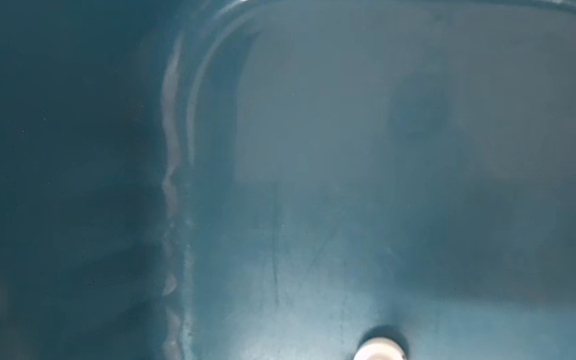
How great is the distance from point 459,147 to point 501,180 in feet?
0.045

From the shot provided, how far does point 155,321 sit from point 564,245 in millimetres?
118

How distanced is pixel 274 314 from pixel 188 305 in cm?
2.7

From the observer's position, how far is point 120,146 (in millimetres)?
125

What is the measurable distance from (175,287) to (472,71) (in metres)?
0.102

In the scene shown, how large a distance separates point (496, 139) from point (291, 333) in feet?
0.257

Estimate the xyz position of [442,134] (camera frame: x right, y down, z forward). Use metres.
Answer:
(0.041, -0.011, 0.115)

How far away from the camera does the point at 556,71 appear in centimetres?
10.5

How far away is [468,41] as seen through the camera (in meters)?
0.110

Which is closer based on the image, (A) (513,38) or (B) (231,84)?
(A) (513,38)

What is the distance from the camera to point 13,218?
3.92 inches

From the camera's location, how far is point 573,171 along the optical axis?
4.19 inches

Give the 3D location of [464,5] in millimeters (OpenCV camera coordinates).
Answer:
(44, -40, 109)

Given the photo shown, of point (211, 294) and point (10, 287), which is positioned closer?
point (10, 287)

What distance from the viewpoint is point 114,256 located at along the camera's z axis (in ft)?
0.414

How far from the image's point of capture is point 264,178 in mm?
131

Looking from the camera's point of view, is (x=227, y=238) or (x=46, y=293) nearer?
(x=46, y=293)

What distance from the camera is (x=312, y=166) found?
0.414 feet

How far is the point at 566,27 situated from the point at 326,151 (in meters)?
0.066

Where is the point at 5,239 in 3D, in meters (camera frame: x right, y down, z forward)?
(-0.054, 0.011, 0.098)

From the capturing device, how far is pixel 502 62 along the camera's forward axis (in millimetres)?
108
